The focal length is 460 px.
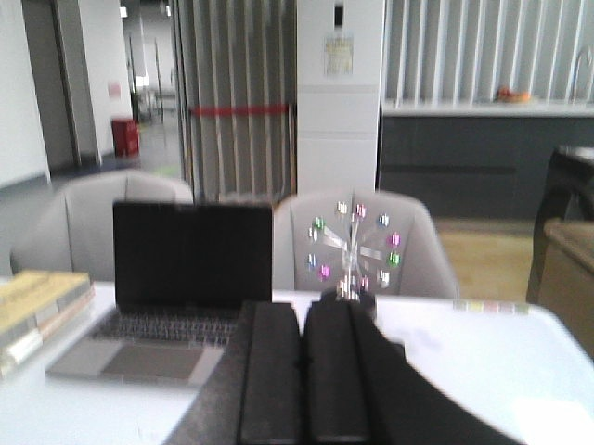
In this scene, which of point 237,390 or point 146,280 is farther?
point 146,280

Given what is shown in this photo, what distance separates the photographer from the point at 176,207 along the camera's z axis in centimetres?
83.4

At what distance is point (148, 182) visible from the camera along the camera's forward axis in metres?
1.275

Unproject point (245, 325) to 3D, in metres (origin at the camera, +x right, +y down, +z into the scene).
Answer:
(-0.011, 0.026, 0.104)

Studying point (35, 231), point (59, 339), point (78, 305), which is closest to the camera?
point (59, 339)

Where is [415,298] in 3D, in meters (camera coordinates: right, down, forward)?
(0.262, 0.188, 0.990)

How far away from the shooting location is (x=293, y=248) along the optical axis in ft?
3.598

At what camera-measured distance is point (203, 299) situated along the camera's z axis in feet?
2.806

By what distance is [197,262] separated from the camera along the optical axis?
845 mm

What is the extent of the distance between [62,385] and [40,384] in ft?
0.108

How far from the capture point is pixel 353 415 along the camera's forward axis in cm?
7.9

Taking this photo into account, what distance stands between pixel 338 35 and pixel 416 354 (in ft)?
9.376

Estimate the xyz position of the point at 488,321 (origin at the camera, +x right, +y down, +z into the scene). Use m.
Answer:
(0.351, 0.197, 0.832)

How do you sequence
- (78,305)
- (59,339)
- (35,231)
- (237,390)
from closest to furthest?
(237,390) → (59,339) → (78,305) → (35,231)

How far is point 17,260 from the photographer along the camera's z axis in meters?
1.165

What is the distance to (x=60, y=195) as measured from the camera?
4.142ft

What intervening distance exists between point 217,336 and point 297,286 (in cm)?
35.5

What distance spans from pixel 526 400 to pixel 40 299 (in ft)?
2.526

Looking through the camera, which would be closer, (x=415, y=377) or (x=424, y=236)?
(x=415, y=377)

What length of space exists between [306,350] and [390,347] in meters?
0.018

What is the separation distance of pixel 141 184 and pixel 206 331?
62.8cm

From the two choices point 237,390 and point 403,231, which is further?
point 403,231

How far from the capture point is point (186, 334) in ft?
2.548
